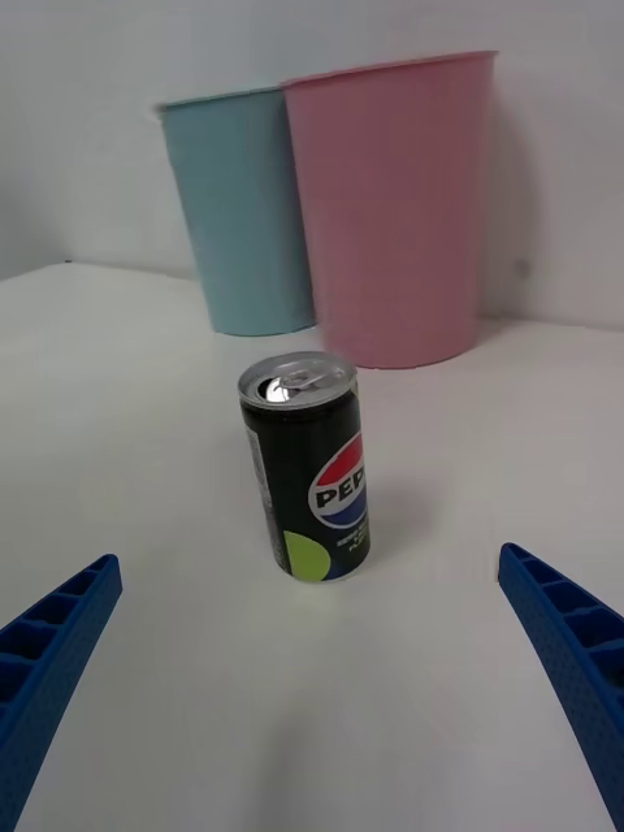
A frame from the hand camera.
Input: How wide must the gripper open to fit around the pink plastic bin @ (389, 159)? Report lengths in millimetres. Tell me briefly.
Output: Around 143mm across.
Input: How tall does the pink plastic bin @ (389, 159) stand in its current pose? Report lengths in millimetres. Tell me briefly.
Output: It's 215mm tall.
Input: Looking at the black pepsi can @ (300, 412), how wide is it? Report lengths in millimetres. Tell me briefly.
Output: The black pepsi can @ (300, 412): about 48mm.
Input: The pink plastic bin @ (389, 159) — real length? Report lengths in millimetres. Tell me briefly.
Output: It measures roughly 217mm.
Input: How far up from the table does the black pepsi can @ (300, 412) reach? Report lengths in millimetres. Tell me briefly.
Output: I'd say 101mm.
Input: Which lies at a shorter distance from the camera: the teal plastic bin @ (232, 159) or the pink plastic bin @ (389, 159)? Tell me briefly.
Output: The nearer one is the pink plastic bin.
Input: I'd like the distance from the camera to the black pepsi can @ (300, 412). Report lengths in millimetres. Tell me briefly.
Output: I'd estimate 205mm.
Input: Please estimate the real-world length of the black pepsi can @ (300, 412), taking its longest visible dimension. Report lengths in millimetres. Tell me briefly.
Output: My estimate is 111mm.
